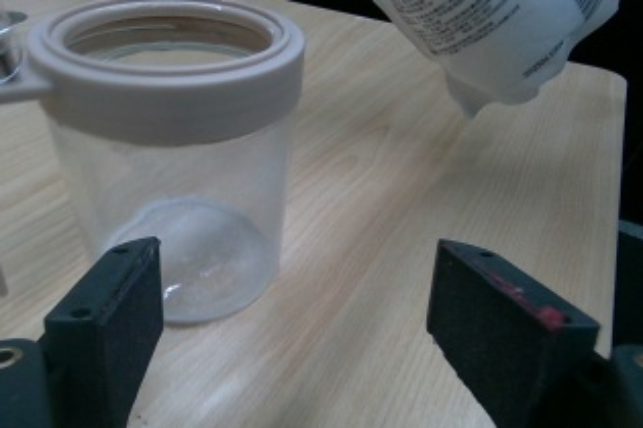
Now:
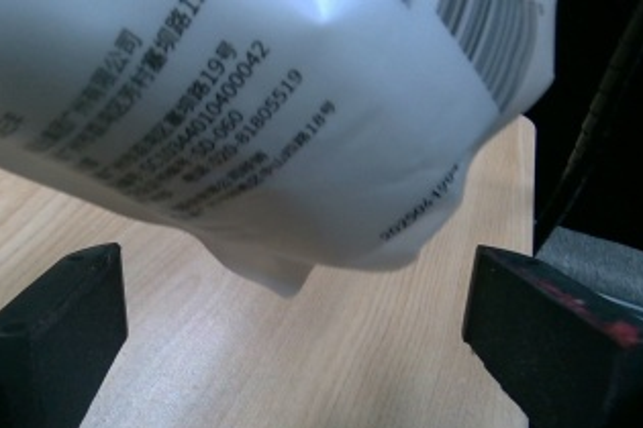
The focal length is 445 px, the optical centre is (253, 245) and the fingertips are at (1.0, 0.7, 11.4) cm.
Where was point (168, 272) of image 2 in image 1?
[336, 150]
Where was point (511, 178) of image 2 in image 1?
[606, 90]
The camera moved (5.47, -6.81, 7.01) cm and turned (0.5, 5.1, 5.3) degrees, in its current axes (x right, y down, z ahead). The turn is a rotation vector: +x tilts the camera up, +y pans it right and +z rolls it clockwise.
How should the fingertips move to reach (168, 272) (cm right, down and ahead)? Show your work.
Match in image 1: (336, 150)
Lens distortion: small
With the camera's turn undone = (336, 150) rotated by (-0.5, -5.1, -5.3) degrees = (287, 150)
Parallax in y = 150 − 272 = -122 px
Pixels from centre = 150 − 245 = -95 px
Depth = (focal length × move down − pixels from centre × move ahead) ÷ parallax = (445 × (-6.81) − (-95) × 7.01) ÷ (-122) = (-3030.45 − (-665.95)) ÷ (-122) = -2364.5 ÷ (-122) = 19.4 cm
Right of the camera = (x − centre x) × depth ÷ focal length = (168 − 253) × 19.4 ÷ 445 = -3.7 cm
Down from the camera = (y − centre y) × depth ÷ focal length = (272 − 245) × 19.4 ÷ 445 = 1.2 cm
Offset = (right, down, depth) − fingertips = (-3.7, 1.2, 19.4) − (1.0, 0.7, 11.4) = (-4.7, 0.5, 8.0) cm
Would the fingertips close on that exact spot? no
